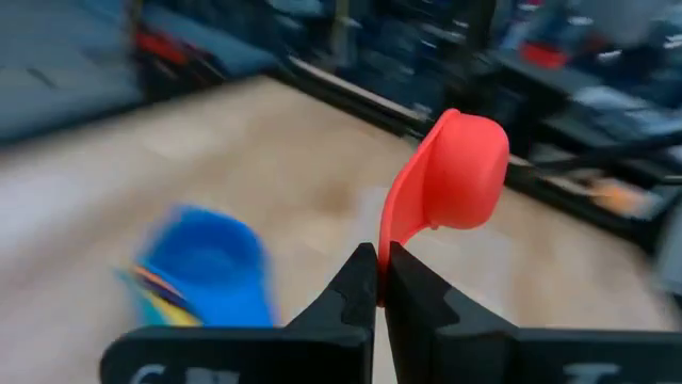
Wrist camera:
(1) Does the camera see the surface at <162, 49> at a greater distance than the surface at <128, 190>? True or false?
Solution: true
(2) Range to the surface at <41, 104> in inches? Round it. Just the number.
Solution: 72
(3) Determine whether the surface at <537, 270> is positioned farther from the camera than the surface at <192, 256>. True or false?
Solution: true
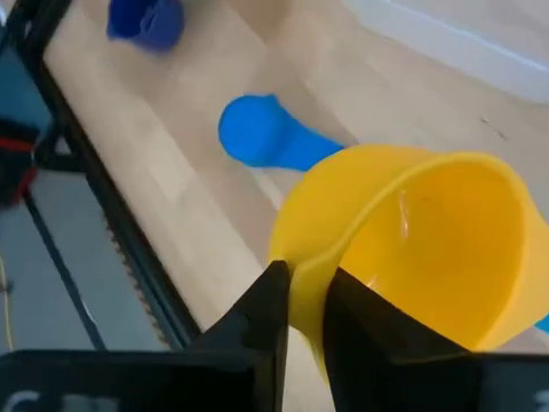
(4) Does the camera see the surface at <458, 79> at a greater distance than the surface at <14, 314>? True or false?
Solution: false
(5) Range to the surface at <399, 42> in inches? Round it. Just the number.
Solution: 12
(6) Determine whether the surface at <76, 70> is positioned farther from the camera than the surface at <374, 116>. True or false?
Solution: true
